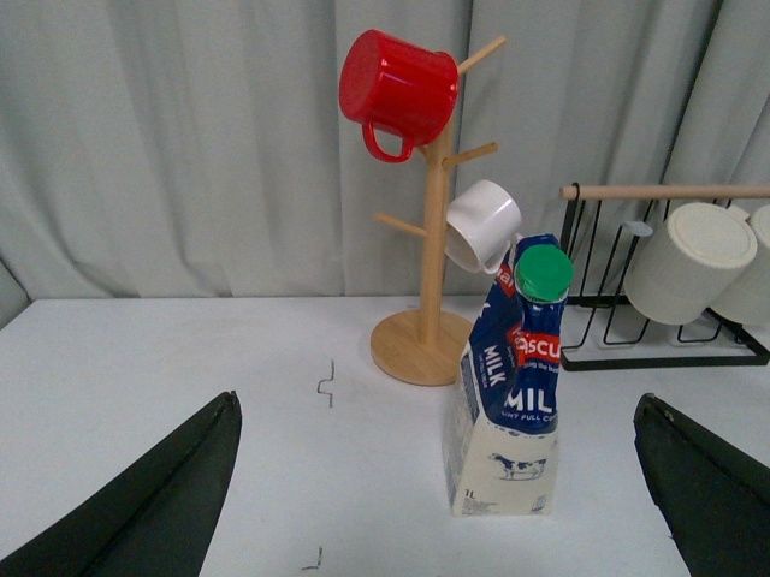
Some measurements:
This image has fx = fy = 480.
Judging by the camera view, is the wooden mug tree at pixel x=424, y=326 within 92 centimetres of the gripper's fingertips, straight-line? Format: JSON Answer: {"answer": true}
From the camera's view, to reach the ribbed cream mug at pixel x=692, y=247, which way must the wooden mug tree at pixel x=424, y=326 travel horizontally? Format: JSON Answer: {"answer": "right"}
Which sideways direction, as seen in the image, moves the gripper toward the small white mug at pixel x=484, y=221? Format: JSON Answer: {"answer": "right"}
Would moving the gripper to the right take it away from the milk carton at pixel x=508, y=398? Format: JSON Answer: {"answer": false}
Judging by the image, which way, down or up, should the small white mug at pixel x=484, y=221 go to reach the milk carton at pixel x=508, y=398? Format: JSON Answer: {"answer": "down"}
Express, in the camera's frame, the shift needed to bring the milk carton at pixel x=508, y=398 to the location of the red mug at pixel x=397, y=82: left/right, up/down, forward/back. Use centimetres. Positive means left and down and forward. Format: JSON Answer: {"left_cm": 6.2, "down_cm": -20.7, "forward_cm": 5.9}
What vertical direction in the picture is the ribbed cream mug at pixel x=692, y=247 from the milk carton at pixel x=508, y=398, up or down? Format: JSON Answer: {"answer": "up"}
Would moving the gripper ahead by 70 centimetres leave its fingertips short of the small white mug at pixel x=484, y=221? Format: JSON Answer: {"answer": false}
